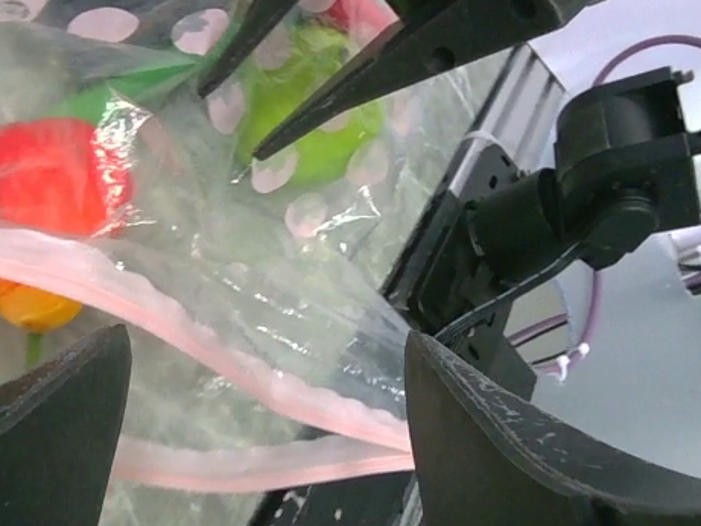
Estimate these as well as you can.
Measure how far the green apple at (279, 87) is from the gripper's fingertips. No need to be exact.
about 18 cm

